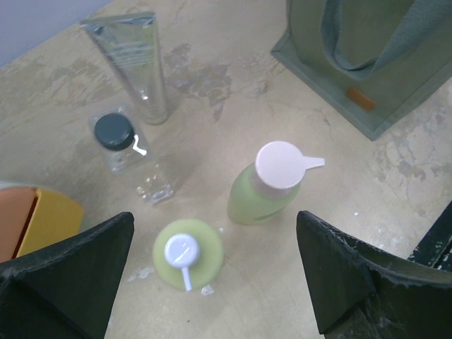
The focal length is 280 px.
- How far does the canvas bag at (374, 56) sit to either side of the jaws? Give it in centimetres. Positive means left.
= -19
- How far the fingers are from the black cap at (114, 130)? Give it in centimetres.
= 16
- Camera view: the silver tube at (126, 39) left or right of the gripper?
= left
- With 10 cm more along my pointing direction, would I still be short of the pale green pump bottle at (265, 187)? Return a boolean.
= False
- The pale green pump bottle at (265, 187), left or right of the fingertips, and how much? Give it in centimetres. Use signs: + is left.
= -4
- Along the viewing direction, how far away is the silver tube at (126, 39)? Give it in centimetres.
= 30
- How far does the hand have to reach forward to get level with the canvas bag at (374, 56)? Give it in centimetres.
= 25
